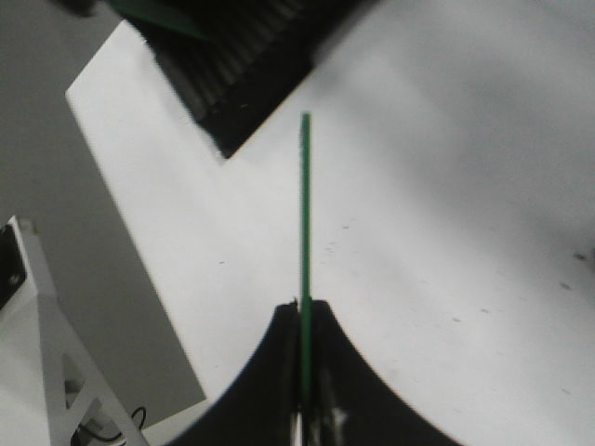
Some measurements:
**Can you estimate how far the surface at column 262, row 282 is from the surface at column 376, row 224? Measure in cm.**
8.5

**Can you measure the surface at column 138, row 125 to the surface at column 185, row 104? Measure in cm.**
10.2

**How much distance separates the camera from the surface at column 376, row 224? Measure in cm.**
26.8

**Is it the surface at column 185, row 104 or the surface at column 138, row 125 that's closer to the camera?**
surface at column 185, row 104

**Estimate the camera's range to the surface at column 271, row 84. Measure in cm.**
32.8

**Tell me the distance from the viewpoint to the surface at column 328, row 160. Measure in cm.**
29.9

**What's the z-distance of the surface at column 194, row 258 from the camera? Measure in cm.**
33.5

